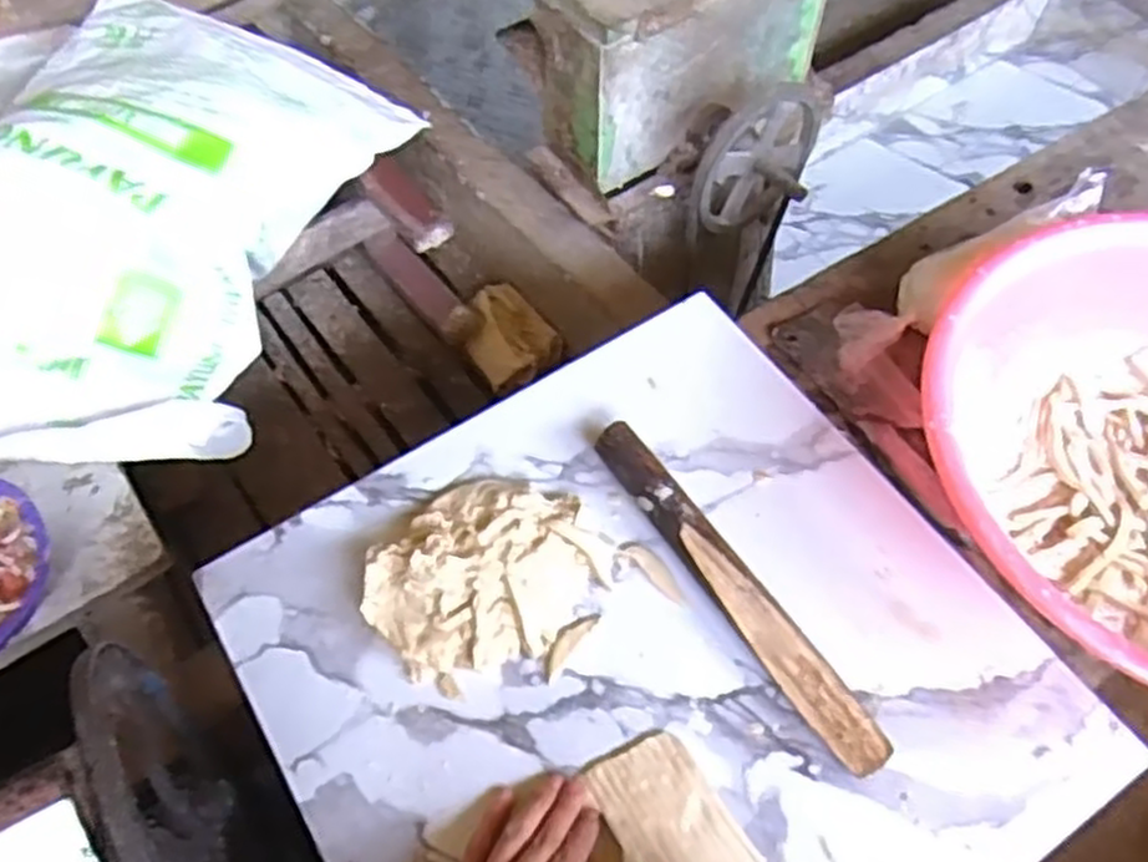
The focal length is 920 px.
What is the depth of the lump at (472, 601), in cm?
67.3
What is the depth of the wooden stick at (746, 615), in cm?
67.1
